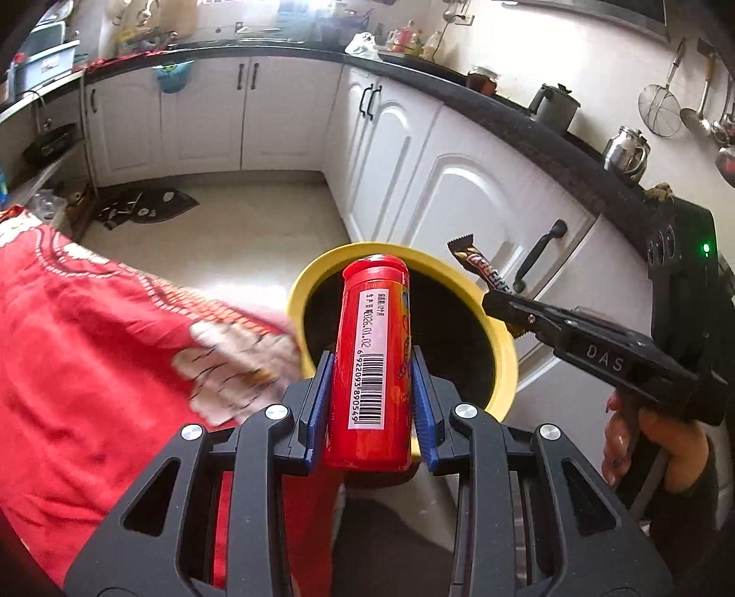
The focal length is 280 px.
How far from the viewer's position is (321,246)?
113.7 centimetres

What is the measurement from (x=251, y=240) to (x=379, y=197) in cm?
57.8

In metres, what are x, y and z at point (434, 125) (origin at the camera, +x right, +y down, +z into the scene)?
(0.142, -0.354, 0.512)

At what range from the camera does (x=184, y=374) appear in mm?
150

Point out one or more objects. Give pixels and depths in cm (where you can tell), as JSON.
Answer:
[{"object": "white cabinets", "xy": [441, 202], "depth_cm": 53.1}, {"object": "yellow bin", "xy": [499, 349], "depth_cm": 32.2}, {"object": "red canister", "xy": [371, 363], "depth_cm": 9.7}, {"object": "dark snack wrapper", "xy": [483, 269], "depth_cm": 18.4}, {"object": "red floral cloth", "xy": [92, 345]}]

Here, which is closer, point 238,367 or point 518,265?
point 238,367

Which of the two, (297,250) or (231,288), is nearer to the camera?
(231,288)

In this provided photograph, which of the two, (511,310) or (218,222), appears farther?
(218,222)

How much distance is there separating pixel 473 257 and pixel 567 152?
0.706ft

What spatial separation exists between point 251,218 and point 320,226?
31.6 centimetres

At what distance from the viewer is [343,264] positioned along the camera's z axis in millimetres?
347

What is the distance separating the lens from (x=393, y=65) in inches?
22.15

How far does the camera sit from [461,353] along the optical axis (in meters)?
0.39

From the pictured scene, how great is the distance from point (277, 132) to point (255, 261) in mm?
654

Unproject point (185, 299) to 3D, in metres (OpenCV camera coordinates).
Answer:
(-0.141, 0.005, 0.187)

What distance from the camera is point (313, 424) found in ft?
0.25

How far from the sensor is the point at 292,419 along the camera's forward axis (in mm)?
75

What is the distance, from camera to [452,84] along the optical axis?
0.39 metres
